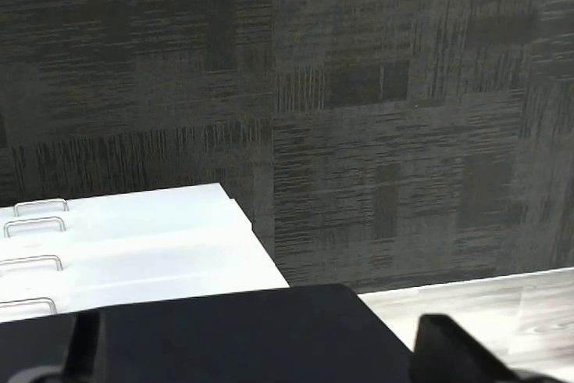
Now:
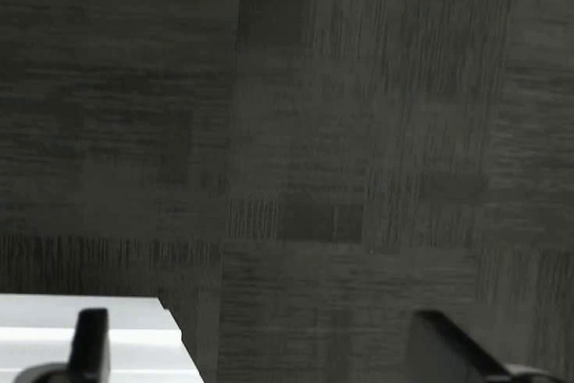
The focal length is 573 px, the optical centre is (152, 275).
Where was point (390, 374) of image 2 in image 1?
[434, 217]
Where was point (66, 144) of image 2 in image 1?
[114, 45]
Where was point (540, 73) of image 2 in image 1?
out of view
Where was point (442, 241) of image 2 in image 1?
[487, 85]
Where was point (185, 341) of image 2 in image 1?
[244, 213]
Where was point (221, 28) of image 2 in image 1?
out of view
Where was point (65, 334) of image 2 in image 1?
[153, 240]
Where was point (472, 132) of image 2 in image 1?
out of view
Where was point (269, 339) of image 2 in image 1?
[321, 201]
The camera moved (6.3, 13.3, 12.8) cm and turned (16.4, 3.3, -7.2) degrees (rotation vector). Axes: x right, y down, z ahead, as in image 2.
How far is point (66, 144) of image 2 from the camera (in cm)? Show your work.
Same point in image 1: (114, 45)
Lens distortion: small
Without the rotation = (114, 45) rotated by (-16.4, -3.3, 7.2) degrees = (102, 215)
Disparity in y = 215 - 144 = 71 px
Pixels from centre = 215 - 275 = -60 px
Depth = (focal length · move down - pixels from centre · move ahead) / disparity = (573 · 13.3 - (-60) · 12.8) / 71 = (7620.9 - (-768)) / 71 = 8388.9 / 71 = 118.2 cm
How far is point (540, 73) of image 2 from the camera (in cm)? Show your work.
Same point in image 1: out of view, so can't triangulate
Depth by eye ≈ 129.1 cm
